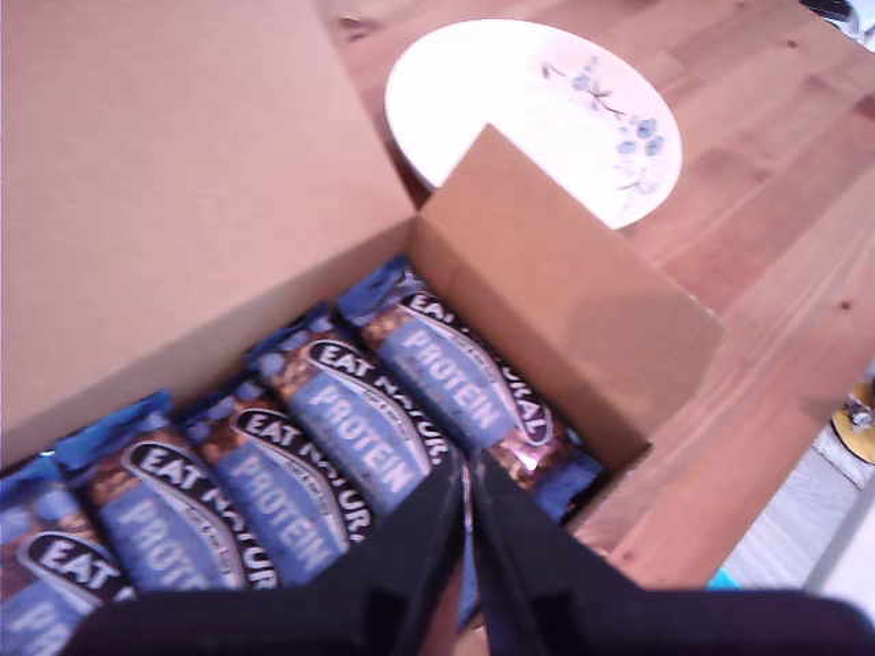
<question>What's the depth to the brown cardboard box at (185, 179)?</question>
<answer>9.0 inches from the camera.</answer>
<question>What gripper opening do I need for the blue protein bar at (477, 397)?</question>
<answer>I'd say 1.6 inches.</answer>
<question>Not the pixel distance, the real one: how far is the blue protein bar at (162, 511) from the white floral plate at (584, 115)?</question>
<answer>I'd say 14.9 inches.</answer>
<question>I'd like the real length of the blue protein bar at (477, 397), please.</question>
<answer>It's about 5.3 inches long.</answer>
